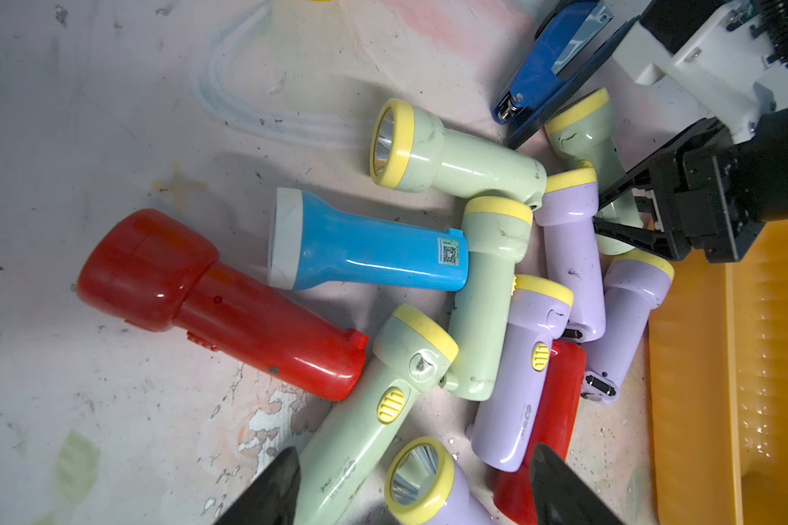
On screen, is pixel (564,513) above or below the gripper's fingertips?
Pixel (564,513) appears below the gripper's fingertips in the 2D image.
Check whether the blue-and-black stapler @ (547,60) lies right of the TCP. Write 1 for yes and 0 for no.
1
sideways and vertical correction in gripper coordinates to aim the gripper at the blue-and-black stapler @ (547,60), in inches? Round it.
Go 4 inches to the right and 5 inches up.
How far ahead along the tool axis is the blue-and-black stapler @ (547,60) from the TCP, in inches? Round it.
Looks like 8 inches.
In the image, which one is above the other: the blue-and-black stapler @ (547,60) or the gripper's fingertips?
The blue-and-black stapler @ (547,60) appears above the gripper's fingertips in the image.
